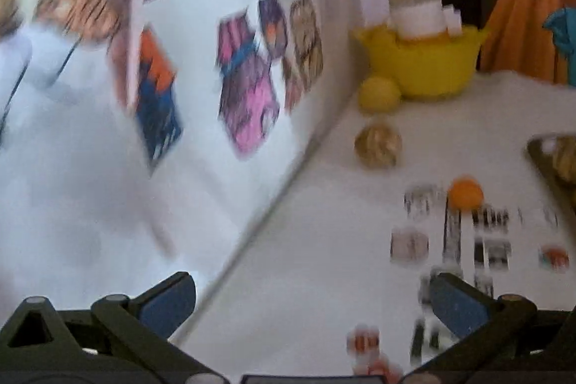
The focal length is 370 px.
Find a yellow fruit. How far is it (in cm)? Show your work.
Location: (380, 95)
Endpoints: (358, 94), (401, 94)
Size in pixels = 401 - 358 = 43 px
Physical size ≈ 6.1 cm
Depth = focal length · physical size / size in pixels = 370 · 6.1 / 43 = 52.5 cm
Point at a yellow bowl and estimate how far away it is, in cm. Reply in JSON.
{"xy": [433, 68], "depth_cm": 49.0}
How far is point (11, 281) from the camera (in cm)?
12.4
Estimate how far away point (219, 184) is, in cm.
26.5
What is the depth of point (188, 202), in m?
0.235
